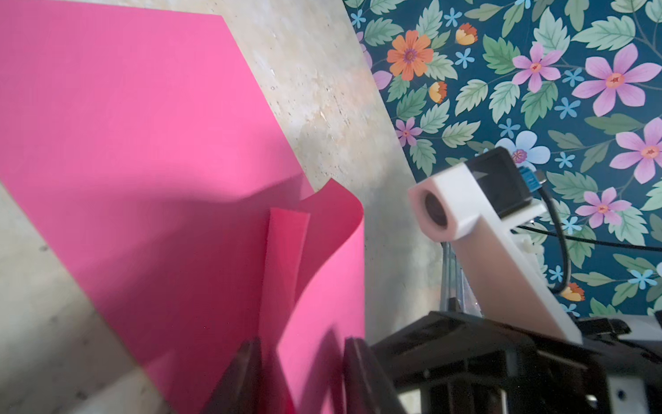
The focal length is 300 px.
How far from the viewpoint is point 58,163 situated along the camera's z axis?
8.1 centimetres

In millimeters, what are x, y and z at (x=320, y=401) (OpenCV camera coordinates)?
(-3, 49, 84)

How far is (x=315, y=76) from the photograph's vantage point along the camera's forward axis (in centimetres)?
28.8

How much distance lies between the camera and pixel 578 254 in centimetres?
64.0

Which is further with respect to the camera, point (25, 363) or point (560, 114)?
point (560, 114)

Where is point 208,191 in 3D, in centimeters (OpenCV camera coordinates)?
(-5.5, -0.6, 12.9)

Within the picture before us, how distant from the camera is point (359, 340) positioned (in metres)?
0.094

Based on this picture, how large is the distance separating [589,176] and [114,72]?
739mm

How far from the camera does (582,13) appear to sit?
513 millimetres

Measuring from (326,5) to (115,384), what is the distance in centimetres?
47.5

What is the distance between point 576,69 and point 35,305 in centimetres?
73.2

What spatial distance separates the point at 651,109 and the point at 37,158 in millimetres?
765

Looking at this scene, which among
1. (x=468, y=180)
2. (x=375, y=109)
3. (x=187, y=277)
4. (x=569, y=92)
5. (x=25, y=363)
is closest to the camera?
(x=25, y=363)

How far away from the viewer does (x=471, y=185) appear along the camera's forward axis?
0.446 feet

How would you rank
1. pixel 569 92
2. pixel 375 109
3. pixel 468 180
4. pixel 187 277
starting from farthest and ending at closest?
pixel 569 92
pixel 375 109
pixel 468 180
pixel 187 277

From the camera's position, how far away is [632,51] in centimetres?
50.7

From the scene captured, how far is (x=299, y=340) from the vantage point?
8.6 centimetres

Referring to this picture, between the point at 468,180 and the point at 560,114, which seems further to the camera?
the point at 560,114

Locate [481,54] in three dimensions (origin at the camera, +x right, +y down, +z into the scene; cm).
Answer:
(28.8, -27.7, 58.2)

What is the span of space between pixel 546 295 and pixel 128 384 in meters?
0.153

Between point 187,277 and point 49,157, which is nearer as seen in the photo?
point 49,157

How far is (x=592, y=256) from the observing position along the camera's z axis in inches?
24.94

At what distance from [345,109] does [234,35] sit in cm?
17.5
